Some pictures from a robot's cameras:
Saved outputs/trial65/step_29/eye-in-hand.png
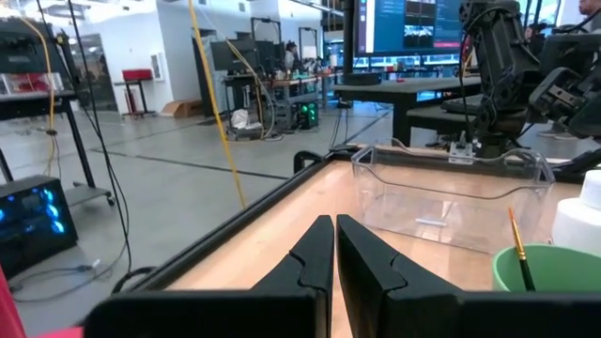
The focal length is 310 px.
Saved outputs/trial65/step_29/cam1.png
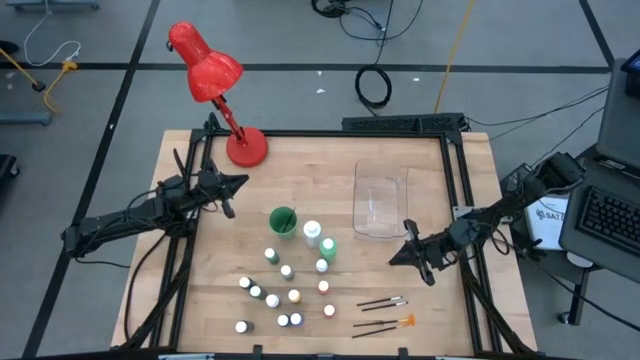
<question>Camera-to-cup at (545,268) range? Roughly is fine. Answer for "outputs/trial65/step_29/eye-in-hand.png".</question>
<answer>204 mm</answer>
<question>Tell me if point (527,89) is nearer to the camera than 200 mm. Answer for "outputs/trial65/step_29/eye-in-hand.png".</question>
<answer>no</answer>
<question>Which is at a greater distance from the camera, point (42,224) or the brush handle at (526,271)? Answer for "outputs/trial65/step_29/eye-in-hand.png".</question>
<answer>point (42,224)</answer>
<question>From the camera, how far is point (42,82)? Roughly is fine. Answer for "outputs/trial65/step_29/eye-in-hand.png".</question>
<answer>2678 mm</answer>
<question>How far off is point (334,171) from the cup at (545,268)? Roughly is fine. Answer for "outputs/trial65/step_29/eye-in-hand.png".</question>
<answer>559 mm</answer>
